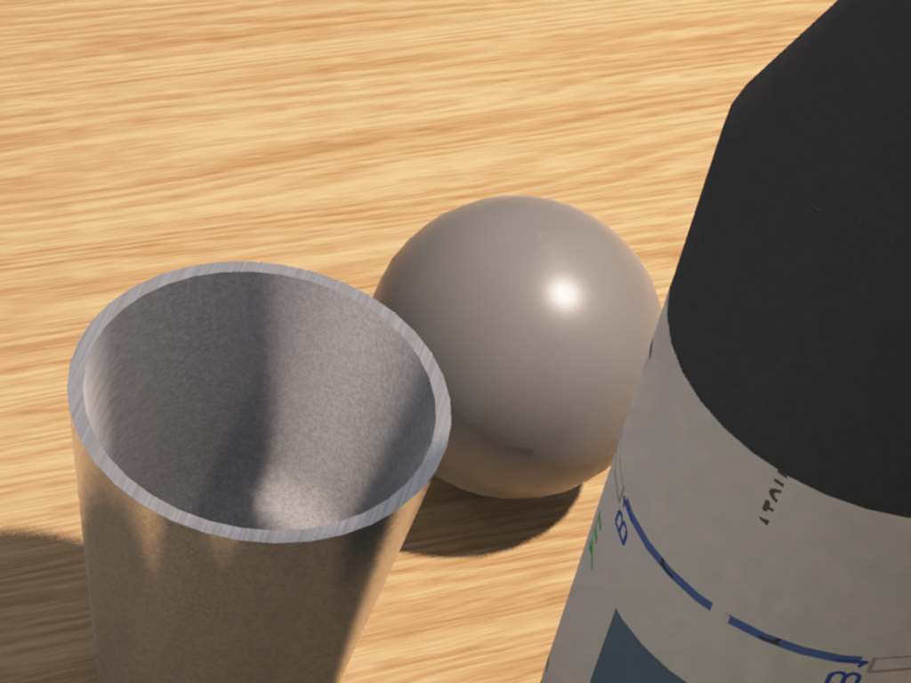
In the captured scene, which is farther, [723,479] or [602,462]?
[602,462]

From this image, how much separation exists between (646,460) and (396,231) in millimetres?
231

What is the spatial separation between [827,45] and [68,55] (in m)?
0.342

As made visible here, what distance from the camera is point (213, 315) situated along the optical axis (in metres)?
0.475

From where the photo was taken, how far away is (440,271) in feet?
1.701

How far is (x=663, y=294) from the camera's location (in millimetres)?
620

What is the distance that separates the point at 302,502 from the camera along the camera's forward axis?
0.503 meters

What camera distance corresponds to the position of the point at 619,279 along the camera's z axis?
0.522 metres

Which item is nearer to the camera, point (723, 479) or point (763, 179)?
point (763, 179)

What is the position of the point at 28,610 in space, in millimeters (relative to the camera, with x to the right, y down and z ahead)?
(-94, 59, 511)

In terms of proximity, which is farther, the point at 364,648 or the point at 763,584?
the point at 364,648

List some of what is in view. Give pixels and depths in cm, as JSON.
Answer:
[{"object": "cup", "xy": [246, 447], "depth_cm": 49.9}]

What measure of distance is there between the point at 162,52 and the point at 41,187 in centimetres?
6.8

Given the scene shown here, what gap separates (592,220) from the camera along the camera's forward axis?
535 millimetres

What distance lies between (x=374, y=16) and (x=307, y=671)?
27.2 cm

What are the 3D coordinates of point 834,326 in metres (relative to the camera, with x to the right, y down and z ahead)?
(0.057, -0.002, 0.348)

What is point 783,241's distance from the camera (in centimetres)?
35.0

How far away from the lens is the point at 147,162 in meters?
0.622
